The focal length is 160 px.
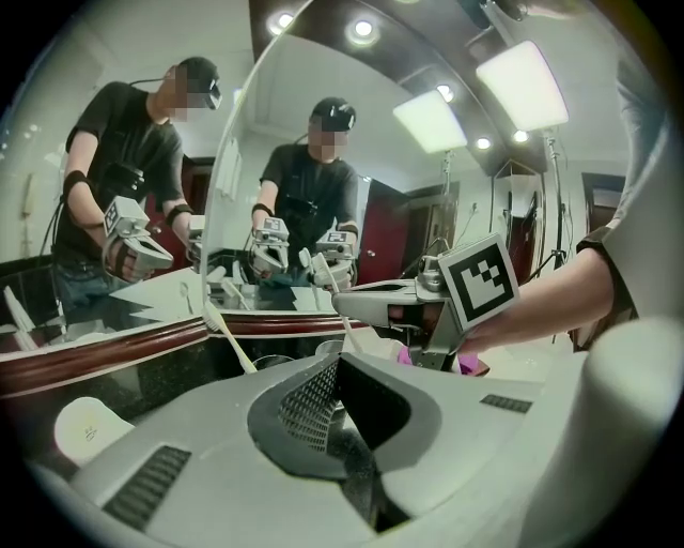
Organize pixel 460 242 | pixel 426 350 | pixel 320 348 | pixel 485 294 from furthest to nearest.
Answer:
pixel 460 242 → pixel 320 348 → pixel 426 350 → pixel 485 294

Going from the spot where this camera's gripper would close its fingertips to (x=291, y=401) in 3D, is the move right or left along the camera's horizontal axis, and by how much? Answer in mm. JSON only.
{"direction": "left", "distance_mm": 29}

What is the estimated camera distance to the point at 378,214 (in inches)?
72.77

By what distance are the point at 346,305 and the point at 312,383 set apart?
0.112 m

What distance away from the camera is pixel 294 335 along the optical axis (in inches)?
9.81

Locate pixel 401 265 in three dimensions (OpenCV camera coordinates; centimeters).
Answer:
(87.1, -6.4, 216.2)

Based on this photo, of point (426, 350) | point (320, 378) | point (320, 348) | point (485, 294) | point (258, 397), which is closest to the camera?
point (258, 397)

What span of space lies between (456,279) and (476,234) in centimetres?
166.2

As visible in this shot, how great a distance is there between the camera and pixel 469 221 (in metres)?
1.281

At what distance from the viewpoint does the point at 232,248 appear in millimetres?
1372

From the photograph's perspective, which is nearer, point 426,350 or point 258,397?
point 258,397

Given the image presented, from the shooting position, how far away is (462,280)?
0.113 meters

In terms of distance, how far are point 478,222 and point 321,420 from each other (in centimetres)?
182.4

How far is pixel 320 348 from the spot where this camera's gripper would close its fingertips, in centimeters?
15.2

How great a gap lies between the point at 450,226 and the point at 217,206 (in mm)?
2096

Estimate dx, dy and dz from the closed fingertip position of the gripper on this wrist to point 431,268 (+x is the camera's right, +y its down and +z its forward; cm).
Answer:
(10.0, -5.6, 6.3)

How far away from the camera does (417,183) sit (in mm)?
2009

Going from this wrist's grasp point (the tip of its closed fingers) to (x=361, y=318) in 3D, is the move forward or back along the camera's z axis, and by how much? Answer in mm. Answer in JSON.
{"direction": "forward", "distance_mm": 63}

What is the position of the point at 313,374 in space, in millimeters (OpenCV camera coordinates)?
(-14, 56, 77)

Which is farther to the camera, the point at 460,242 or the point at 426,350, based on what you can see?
the point at 460,242

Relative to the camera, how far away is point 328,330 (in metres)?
0.276

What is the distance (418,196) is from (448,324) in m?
2.413

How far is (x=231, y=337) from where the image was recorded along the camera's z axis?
0.156 metres

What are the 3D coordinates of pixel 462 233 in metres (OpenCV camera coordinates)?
(1.223, -0.364, 1.350)

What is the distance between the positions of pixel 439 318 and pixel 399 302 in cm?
4.1

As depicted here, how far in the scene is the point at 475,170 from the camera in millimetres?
1189

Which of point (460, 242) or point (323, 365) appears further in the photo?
point (460, 242)
